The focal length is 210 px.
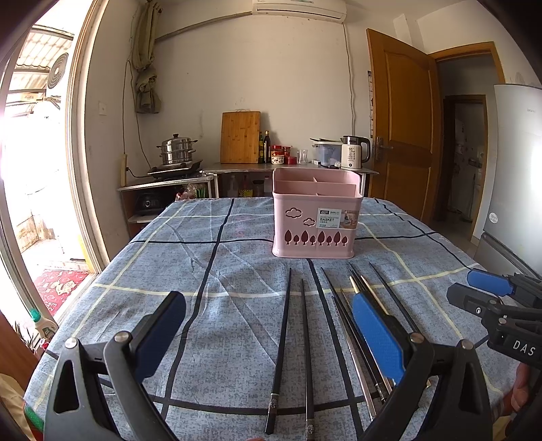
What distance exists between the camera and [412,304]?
224 millimetres

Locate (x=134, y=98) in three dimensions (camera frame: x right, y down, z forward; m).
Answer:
(-1.057, -1.075, 1.143)

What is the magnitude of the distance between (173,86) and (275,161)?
1.138 metres

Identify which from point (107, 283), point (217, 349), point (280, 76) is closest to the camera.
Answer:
point (217, 349)

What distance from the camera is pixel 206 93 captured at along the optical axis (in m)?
1.396

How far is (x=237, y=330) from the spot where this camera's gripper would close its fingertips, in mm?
112

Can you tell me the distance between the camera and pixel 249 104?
1.466m

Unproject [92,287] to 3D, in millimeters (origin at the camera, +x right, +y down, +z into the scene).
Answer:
(-294, 91, 249)

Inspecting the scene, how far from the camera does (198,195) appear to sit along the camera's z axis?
1.329m

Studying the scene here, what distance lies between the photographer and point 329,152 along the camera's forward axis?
144.6cm

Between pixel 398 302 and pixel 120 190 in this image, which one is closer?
pixel 398 302

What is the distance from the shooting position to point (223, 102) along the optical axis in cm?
144.3

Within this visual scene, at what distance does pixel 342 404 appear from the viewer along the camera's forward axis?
126 mm

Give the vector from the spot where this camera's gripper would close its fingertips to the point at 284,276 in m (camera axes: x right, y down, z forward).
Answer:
(0.025, 0.029, 0.169)

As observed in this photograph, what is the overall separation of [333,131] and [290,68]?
2.222 feet

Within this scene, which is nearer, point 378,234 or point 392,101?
point 378,234

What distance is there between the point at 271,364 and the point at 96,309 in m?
0.254

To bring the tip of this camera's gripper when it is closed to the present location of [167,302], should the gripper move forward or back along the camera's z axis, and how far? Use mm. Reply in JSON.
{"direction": "back", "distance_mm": 43}

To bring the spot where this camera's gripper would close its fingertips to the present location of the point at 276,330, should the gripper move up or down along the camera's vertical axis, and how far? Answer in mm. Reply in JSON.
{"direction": "down", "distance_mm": 72}

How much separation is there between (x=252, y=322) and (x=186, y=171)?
1283 millimetres

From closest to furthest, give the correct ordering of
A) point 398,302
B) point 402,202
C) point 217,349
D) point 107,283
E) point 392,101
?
point 217,349 < point 398,302 < point 107,283 < point 392,101 < point 402,202

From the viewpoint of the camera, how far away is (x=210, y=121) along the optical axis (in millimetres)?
1506

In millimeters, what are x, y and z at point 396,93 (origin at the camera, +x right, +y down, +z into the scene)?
(997, -1087, 1110)

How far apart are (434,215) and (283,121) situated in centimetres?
261.5

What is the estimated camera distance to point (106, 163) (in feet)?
3.334

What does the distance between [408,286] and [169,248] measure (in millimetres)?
428

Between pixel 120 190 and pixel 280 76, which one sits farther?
pixel 280 76
